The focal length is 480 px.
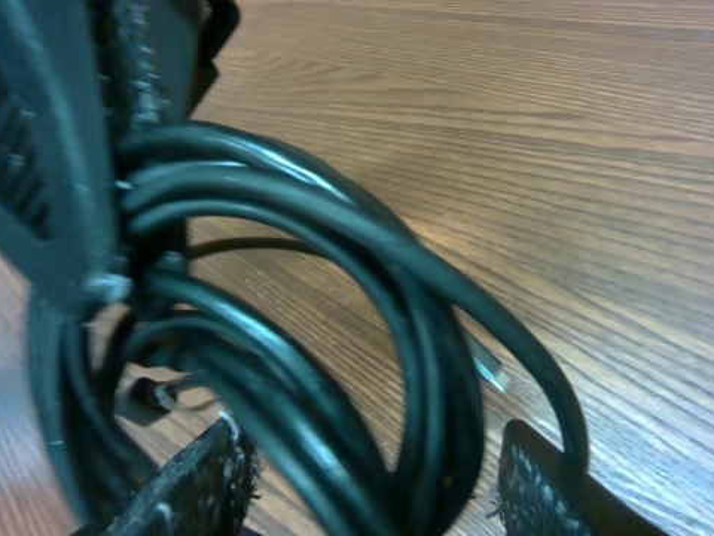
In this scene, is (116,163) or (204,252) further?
(204,252)

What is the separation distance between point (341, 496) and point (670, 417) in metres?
0.196

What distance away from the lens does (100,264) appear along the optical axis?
0.079m

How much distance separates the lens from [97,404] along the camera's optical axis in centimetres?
9.9

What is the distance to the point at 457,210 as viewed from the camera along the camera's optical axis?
1.026ft

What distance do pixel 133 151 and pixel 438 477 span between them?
0.251ft

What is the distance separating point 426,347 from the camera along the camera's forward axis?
0.258 ft

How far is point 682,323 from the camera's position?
22.3cm

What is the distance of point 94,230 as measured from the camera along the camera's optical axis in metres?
0.079

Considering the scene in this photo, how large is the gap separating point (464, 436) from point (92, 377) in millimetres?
72

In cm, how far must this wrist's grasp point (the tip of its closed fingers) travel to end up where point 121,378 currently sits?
5.5

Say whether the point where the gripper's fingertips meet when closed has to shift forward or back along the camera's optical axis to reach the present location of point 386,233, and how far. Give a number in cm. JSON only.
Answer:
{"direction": "back", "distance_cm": 2.3}

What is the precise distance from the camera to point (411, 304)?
7.8 centimetres

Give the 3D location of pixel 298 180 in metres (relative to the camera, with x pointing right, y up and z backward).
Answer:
(-0.009, 0.013, -0.073)

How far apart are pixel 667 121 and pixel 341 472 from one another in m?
0.313

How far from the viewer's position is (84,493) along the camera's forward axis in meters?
0.099

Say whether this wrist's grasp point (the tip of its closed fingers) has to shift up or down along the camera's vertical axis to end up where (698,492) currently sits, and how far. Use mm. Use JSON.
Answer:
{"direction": "down", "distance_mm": 57}

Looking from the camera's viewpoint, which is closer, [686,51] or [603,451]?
[603,451]

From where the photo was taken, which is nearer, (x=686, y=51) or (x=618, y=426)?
(x=618, y=426)

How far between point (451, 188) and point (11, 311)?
409mm

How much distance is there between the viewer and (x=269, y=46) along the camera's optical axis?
1.775 feet

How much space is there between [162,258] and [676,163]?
0.955 feet

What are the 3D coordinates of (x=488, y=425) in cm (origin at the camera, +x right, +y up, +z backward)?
(6.5, -7.7, -23.4)

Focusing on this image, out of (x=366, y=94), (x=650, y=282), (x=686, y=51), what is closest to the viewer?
(x=650, y=282)

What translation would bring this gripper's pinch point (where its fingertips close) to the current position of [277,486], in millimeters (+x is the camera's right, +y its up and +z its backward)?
(-48, -83, -167)

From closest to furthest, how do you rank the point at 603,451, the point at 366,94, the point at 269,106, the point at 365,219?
the point at 365,219, the point at 603,451, the point at 366,94, the point at 269,106

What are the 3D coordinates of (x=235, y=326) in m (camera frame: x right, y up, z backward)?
(-0.020, -0.010, -0.082)
